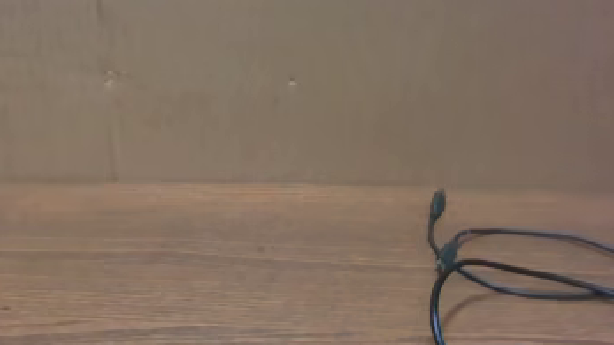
What's the length of the vector from the surface at (597, 285) to the surface at (225, 48) (cm)?
Close to 38.6 centimeters.
I want to know how far the surface at (94, 9) is from the camera. (in cm)
Somewhere near 56.1 centimeters.
With the surface at (597, 285) as zero, what's the depth of the surface at (225, 48) (cm)?
By about 10.4 centimeters.
